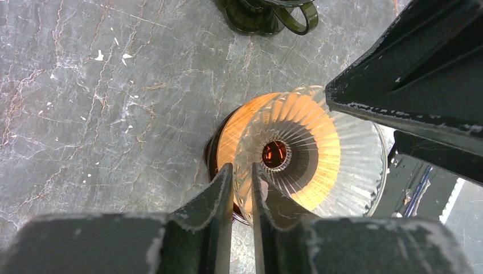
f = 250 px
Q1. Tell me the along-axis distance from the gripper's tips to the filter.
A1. 3.4 cm

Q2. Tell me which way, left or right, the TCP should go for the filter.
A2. right

